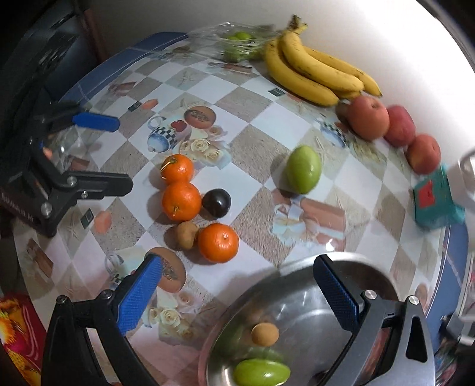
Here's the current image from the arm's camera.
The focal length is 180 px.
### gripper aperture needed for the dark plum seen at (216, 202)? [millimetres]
Around 27 millimetres, I'd say.

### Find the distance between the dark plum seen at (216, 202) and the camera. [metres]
That's 0.172 metres.

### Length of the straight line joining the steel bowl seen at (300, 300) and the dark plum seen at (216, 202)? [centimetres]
About 13.1 centimetres, straight-line.

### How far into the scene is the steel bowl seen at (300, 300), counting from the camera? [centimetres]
The steel bowl seen at (300, 300) sits about 16.0 centimetres away.

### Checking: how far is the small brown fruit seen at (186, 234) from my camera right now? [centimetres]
The depth is 16.2 centimetres.

